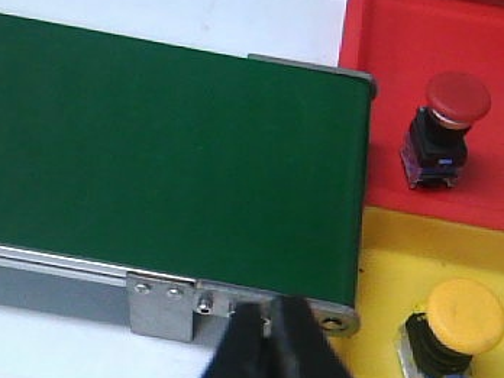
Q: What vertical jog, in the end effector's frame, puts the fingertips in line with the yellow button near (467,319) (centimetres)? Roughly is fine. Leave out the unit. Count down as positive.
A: 12
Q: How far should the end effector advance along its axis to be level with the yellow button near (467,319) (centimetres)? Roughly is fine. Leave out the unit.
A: 19
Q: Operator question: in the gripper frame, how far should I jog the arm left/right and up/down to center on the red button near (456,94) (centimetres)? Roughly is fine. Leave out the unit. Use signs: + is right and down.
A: [10, 4]
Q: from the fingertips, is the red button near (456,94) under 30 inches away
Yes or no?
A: Yes.
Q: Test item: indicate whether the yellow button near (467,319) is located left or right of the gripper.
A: right
